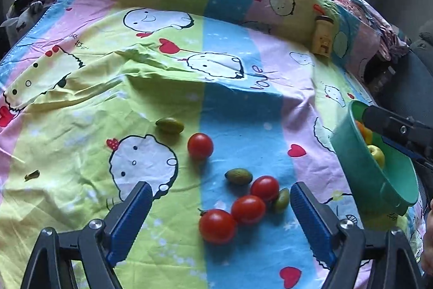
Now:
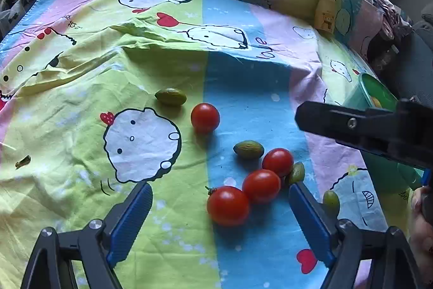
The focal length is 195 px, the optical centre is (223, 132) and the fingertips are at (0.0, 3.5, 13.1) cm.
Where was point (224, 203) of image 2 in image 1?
[213, 223]
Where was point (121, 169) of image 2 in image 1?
[124, 189]
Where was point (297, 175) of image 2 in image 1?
[282, 200]
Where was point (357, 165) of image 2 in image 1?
[342, 190]
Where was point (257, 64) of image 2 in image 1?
[250, 95]
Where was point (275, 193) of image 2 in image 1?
[260, 216]
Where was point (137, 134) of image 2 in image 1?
[139, 159]
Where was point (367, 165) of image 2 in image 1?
[352, 190]
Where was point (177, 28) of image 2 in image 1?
[178, 55]
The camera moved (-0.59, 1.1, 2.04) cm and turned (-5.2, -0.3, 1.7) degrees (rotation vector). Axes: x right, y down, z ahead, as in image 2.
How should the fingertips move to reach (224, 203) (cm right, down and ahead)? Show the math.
Same point in image 1: (213, 223)
Lens distortion: small
Without the rotation = (213, 223) rotated by (5.2, 0.3, -1.7) degrees = (217, 202)
Disparity in x = 217 − 224 = -7 px, too small to triangulate
Depth by eye ≈ 13.3 cm
Right of the camera ≈ 0.0 cm
Down from the camera ≈ 5.1 cm
From the fingertips = (right, down, depth) − fingertips = (0.0, 5.1, 13.3) − (0.0, 3.5, 13.1) = (0.0, 1.6, 0.2) cm
If I closed now, would that point be between the fingertips? maybe
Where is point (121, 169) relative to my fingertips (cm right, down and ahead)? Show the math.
Same point in image 1: (124, 189)
Lens distortion: too large to triangulate
Depth by eye ≈ 13.8 cm
Right of the camera ≈ -8.1 cm
Down from the camera ≈ 2.9 cm
From the fingertips = (right, down, depth) − fingertips = (-8.1, 2.9, 13.8) − (0.0, 3.5, 13.1) = (-8.1, -0.6, 0.7) cm
If I closed now, would that point be between the fingertips? no
